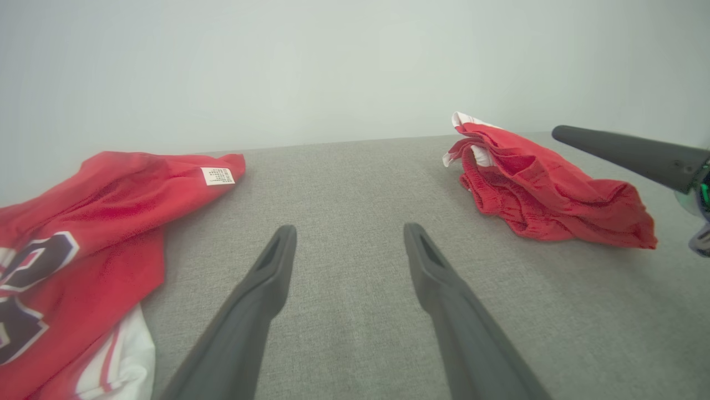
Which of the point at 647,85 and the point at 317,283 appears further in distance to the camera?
the point at 647,85

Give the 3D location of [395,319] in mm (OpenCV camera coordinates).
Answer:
(30, 76, 197)

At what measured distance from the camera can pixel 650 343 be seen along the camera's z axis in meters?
0.192

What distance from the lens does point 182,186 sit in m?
0.251

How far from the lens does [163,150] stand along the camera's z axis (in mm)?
552

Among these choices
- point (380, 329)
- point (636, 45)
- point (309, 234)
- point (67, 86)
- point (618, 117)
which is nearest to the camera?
point (380, 329)

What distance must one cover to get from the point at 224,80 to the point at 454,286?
0.560m

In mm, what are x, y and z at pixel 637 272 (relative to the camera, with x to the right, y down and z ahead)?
(259, 53, 238)

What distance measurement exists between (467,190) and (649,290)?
183mm

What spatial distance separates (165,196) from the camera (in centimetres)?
23.4

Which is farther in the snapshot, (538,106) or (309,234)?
(538,106)

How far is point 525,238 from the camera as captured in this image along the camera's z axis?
0.859 ft

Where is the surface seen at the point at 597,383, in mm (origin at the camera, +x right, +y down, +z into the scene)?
(163, 113, 173)

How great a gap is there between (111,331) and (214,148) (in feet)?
1.541

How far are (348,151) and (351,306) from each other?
0.254 meters

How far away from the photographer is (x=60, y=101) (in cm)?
46.2

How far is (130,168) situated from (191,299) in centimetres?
11.9

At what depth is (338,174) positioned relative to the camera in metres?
0.344

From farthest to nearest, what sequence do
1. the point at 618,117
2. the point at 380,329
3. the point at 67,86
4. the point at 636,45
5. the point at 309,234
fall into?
the point at 618,117
the point at 636,45
the point at 67,86
the point at 309,234
the point at 380,329

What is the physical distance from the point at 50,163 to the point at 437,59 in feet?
2.649

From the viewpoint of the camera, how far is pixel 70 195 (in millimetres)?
179

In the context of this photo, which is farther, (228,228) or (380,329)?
(228,228)

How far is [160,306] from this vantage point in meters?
0.198
